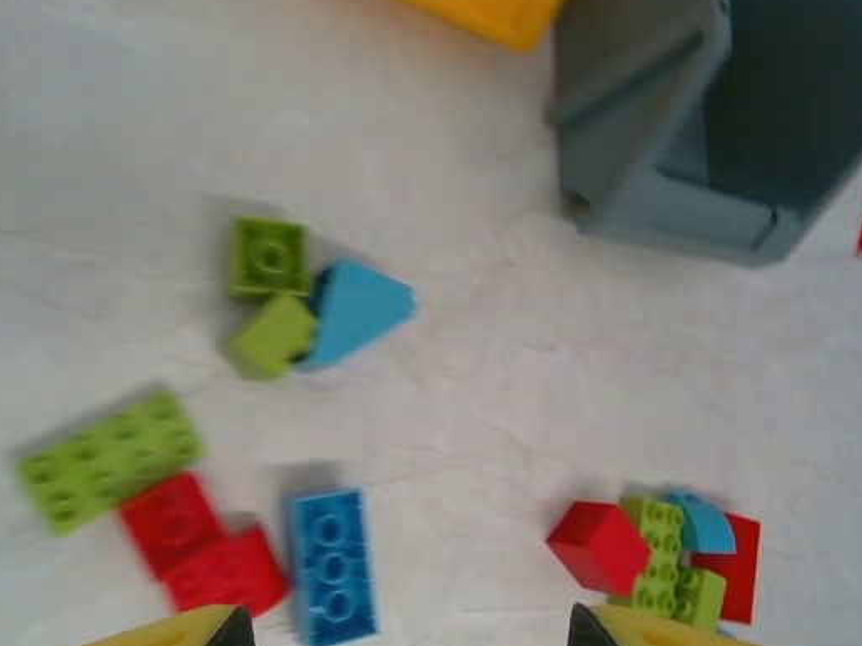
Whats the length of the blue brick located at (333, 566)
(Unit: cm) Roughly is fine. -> A ruler laid along the blue brick located at (333, 566) would read about 7 centimeters.
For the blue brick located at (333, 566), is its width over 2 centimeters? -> Yep
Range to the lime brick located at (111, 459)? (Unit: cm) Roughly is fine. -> The lime brick located at (111, 459) appears at a camera distance of 25 centimeters.
